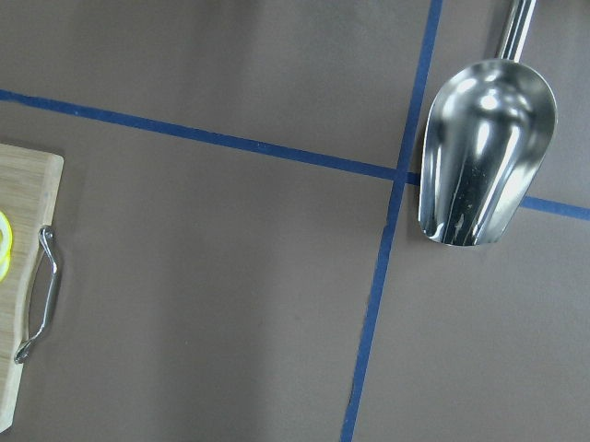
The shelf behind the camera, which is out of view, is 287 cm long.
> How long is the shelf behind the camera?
The shelf behind the camera is 287 cm long.
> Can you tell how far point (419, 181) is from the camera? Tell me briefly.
About 37.1 cm from the camera.
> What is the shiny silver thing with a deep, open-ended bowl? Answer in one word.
Scoop
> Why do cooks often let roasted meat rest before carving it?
Resting helps the meat hold on to its juices when it is cut.
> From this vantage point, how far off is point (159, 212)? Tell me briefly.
Around 37.1 cm.
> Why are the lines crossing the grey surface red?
They're blue, not red.
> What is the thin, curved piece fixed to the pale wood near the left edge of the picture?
A metal handle
